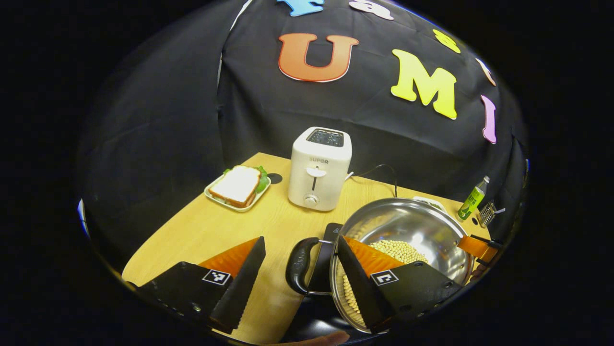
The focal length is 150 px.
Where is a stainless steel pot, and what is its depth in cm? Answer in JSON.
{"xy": [393, 219], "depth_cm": 22.2}
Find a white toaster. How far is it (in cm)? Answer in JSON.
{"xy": [323, 145], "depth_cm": 28.5}
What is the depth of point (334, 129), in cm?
53.2
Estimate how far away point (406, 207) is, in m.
0.220
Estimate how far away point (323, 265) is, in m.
0.182
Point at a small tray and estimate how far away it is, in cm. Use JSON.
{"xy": [240, 209], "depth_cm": 27.1}
